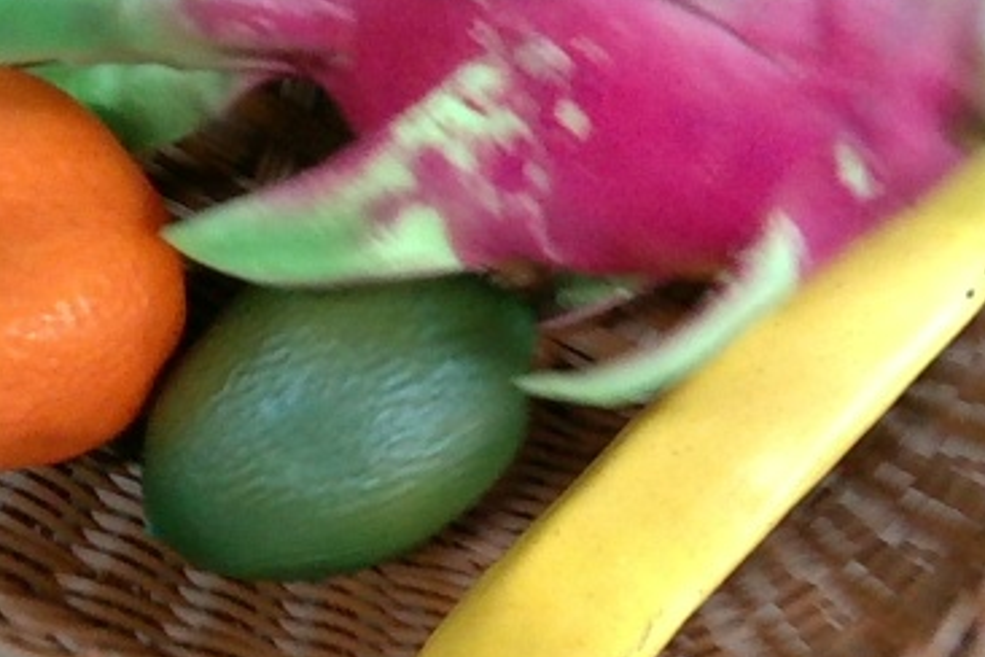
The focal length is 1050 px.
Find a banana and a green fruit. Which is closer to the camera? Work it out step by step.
Banana: pixel (561, 623), depth ~ 16.2 cm
Green fruit: pixel (329, 426), depth ~ 20.1 cm
Comparison: 16.2 < 20.1
Closer to the camera: banana
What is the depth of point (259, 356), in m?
0.20
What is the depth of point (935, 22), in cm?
16.1
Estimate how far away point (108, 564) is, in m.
0.24
